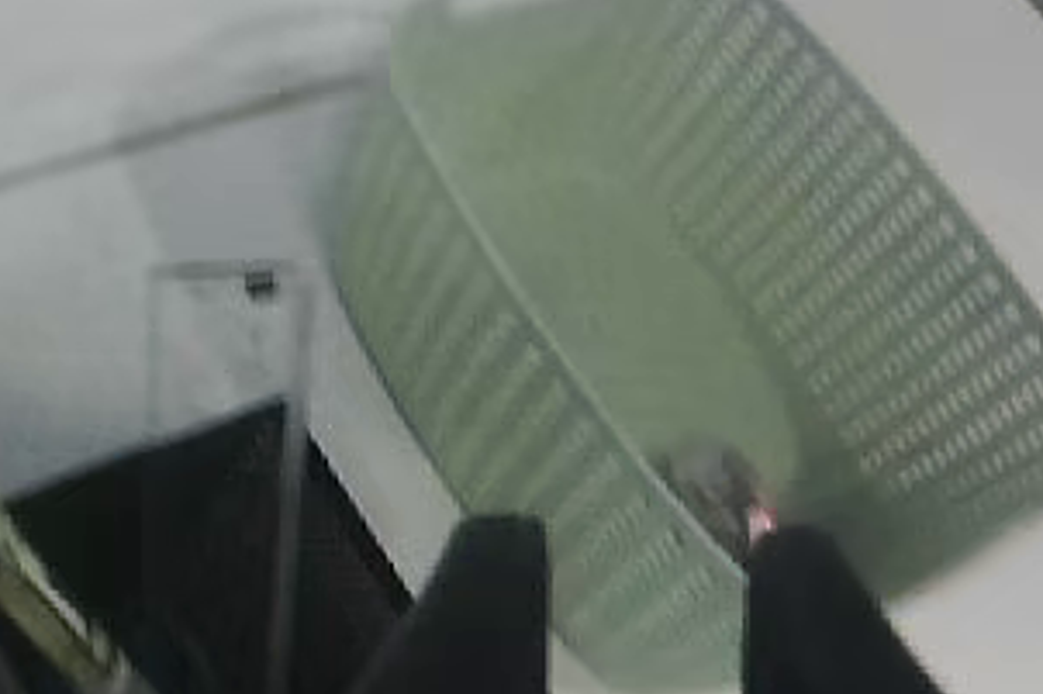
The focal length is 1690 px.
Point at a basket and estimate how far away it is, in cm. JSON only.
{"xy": [630, 226], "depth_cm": 57.1}
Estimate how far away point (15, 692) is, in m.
0.29
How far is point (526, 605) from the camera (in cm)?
10.4
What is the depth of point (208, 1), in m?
0.56
